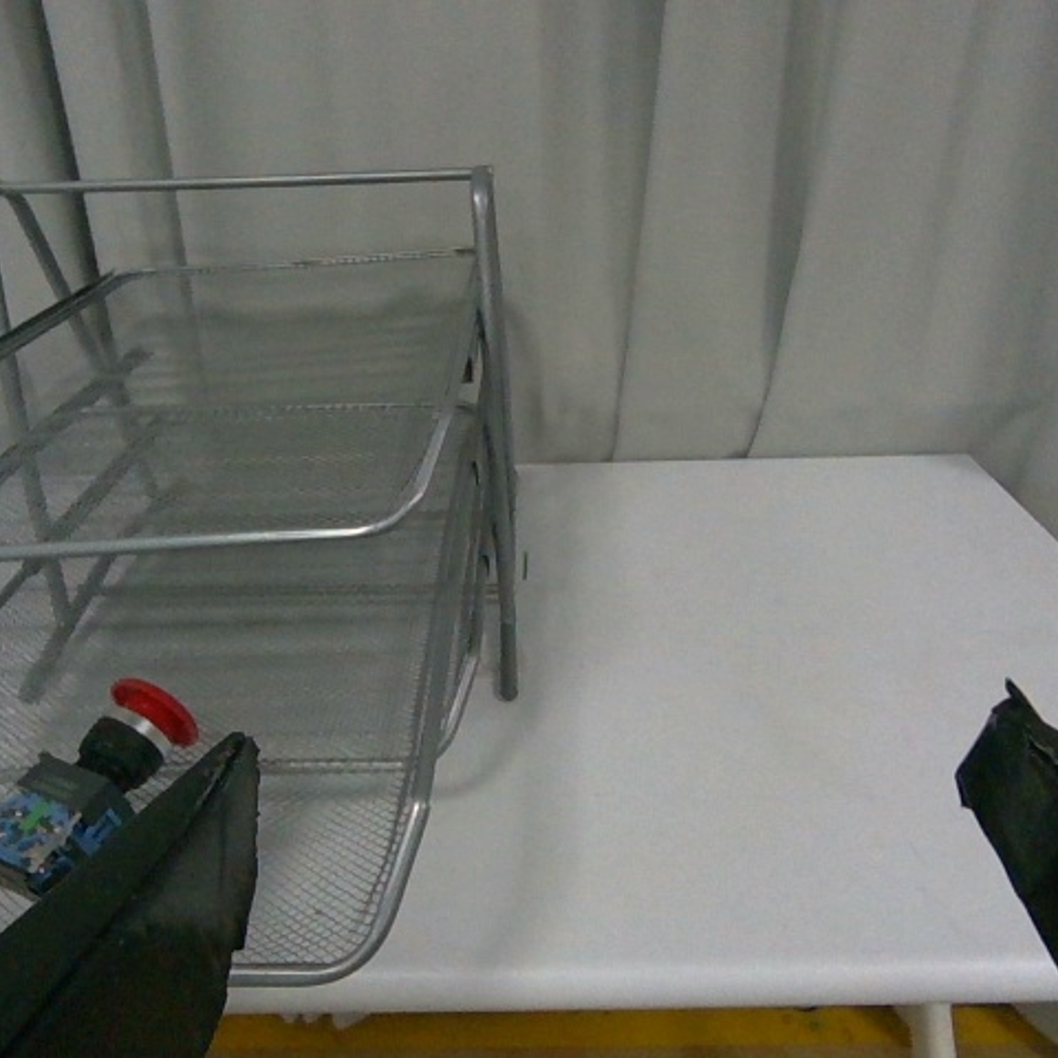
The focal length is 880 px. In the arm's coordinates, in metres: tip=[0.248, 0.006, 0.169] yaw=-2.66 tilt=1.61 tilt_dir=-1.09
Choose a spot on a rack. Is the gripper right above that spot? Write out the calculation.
Rack: pixel (382, 904)
Spot straight below the gripper: below the picture
Error right in the picture ≈ -0.051 m
Error up in the picture ≈ 0.101 m
Picture right, in the arm's axes = (cos(yaw), sin(yaw)) = (cos(-2.66), sin(-2.66)) = (-0.886, -0.463)
Picture up, in the arm's axes = (-sin(yaw), cos(yaw)) = (0.463, -0.886)
Move = error right × picture right + error up × picture up = -0.051 × (-0.886, -0.463) + 0.101 × (0.463, -0.886) = (0.092, -0.066) m
Goal = tip + move = (0.248, 0.006) + (0.092, -0.066) = (0.340, -0.060) m
Length of the move = √(0.092² + (-0.066)²) = 0.113 m
Lined up (within 0.02 m)? 0.113 ≥ 0.02, so no
